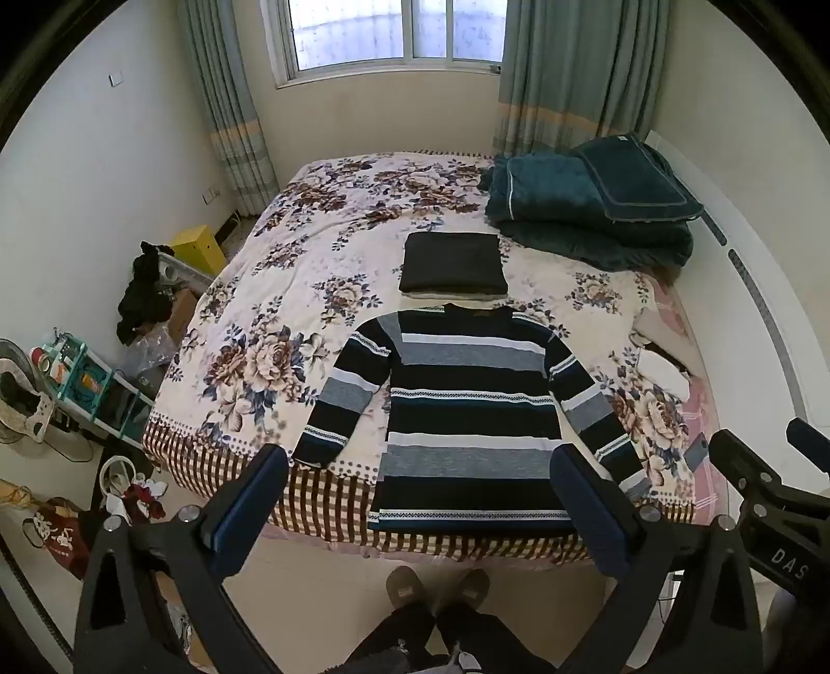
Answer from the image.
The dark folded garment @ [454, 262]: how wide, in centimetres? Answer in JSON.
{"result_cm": 28.6}
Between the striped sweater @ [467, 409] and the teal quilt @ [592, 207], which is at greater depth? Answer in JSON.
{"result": "teal quilt"}
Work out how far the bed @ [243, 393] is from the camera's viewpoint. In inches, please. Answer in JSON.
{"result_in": 30.0}
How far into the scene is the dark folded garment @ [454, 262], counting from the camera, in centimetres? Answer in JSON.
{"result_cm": 87.3}
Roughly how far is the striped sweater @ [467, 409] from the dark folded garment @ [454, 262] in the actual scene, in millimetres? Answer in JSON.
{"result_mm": 417}
